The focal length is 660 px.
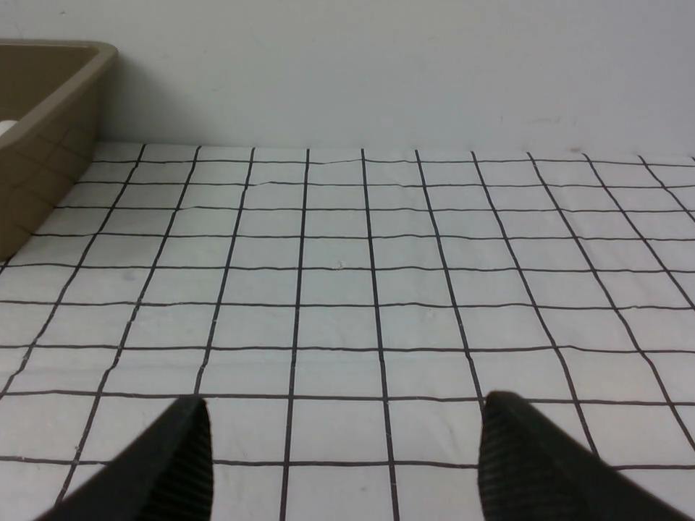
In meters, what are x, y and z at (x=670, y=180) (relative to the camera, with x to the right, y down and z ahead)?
(0.263, -0.065, 0.548)

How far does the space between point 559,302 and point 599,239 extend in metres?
0.088

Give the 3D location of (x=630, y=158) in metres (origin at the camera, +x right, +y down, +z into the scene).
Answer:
(0.246, -0.089, 0.585)

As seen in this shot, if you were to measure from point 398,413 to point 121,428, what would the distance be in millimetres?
136

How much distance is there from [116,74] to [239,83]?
0.346ft

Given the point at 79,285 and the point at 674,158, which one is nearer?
the point at 79,285

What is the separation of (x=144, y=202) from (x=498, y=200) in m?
0.275

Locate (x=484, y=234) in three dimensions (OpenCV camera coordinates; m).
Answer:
(0.098, -0.018, 0.475)

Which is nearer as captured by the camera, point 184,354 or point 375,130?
point 184,354

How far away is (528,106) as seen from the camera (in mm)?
569

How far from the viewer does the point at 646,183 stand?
1.789 ft

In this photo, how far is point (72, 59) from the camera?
1.727 ft

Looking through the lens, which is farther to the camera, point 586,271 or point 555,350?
point 586,271

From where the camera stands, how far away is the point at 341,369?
35.5 centimetres

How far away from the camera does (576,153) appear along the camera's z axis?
0.591 m

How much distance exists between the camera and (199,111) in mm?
577

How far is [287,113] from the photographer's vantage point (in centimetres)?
57.6

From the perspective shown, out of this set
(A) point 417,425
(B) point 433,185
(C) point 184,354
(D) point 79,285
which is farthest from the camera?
(B) point 433,185

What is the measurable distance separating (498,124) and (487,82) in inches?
1.53

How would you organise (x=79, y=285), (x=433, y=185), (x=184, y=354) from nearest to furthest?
(x=184, y=354), (x=79, y=285), (x=433, y=185)

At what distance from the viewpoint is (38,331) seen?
0.375 metres

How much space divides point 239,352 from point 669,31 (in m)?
0.425

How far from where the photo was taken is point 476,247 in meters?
0.460
